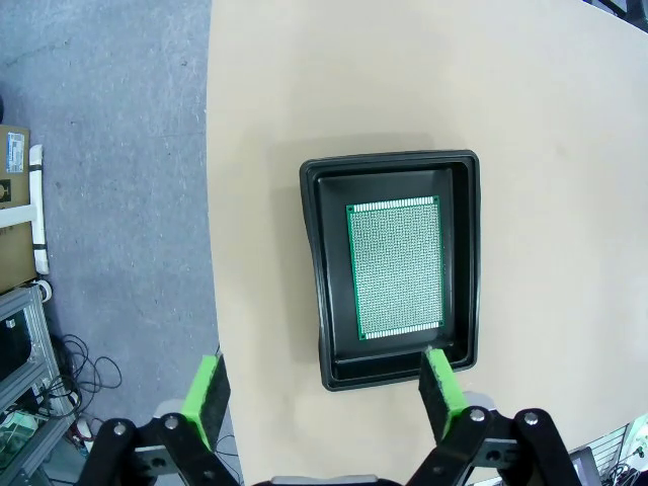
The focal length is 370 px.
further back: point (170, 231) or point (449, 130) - Point (170, 231).
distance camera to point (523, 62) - 282 millimeters.
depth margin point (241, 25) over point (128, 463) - 179 millimeters.
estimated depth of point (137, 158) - 1080 millimeters.
